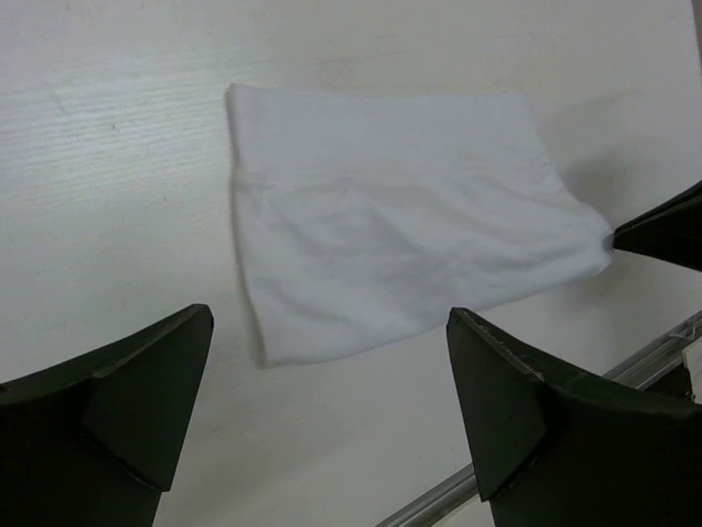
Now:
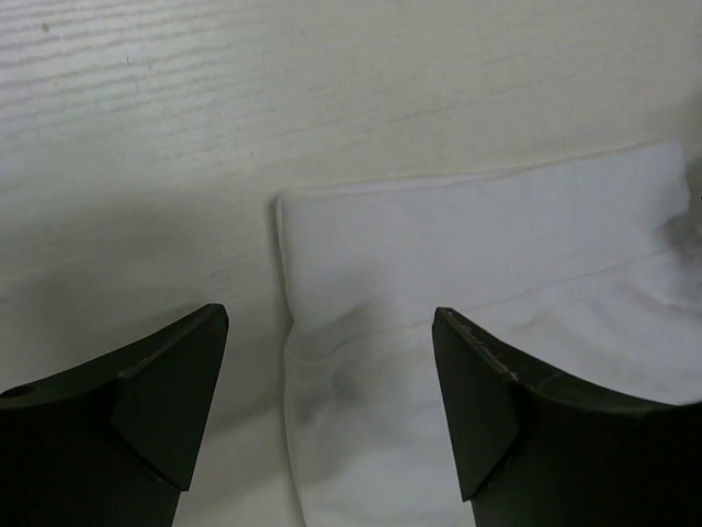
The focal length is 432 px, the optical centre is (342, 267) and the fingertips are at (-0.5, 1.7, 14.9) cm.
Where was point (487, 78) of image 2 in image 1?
[378, 46]
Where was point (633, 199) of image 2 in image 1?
[493, 125]
